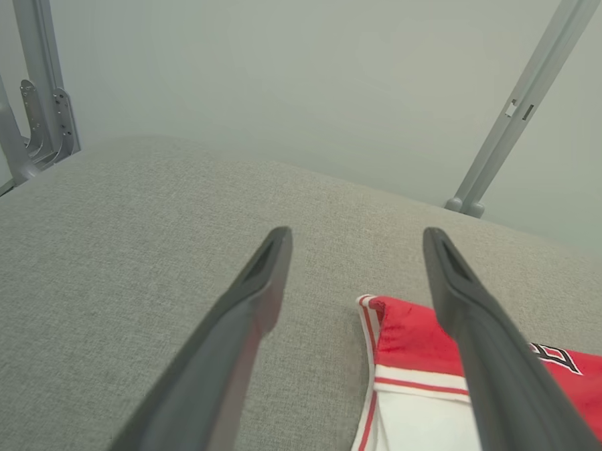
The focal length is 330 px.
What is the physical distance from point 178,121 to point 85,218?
445mm

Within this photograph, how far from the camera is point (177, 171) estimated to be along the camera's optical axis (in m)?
0.399

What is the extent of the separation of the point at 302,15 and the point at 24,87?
58.3 cm

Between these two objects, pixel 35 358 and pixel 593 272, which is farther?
pixel 593 272

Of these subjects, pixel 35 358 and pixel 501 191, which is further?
pixel 501 191

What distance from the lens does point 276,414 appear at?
0.706 feet

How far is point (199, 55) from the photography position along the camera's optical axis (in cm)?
61.1

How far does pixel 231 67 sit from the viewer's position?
0.612 metres

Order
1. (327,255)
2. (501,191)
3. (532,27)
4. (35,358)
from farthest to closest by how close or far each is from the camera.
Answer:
(501,191)
(532,27)
(327,255)
(35,358)

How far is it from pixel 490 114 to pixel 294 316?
54.0 centimetres

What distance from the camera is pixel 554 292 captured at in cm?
34.3

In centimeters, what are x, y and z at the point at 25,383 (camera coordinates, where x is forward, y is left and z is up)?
(21.0, 16.5, -9.5)

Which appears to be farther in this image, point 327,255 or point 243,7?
point 243,7

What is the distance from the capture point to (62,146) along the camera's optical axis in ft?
2.613

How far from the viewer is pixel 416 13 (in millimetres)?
485

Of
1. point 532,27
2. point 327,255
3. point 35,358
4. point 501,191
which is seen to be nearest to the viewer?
point 35,358

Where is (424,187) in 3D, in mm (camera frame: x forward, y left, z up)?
(681, -270, 85)

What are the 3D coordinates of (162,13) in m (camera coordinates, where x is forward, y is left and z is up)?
(0.576, 0.237, 0.365)

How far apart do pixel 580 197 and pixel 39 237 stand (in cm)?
89.7

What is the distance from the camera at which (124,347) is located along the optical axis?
9.21 inches

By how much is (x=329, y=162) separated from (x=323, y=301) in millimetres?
454

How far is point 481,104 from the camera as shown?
550 millimetres

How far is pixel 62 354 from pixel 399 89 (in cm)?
57.8
